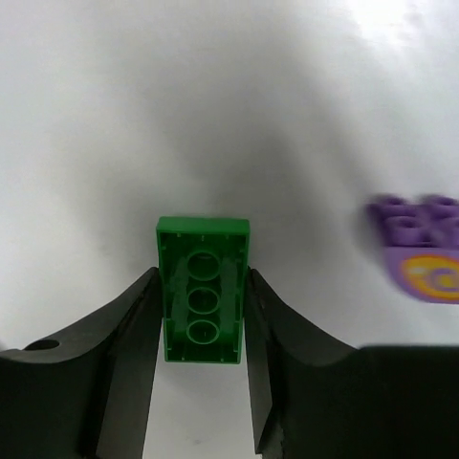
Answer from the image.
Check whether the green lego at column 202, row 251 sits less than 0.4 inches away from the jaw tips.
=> nope
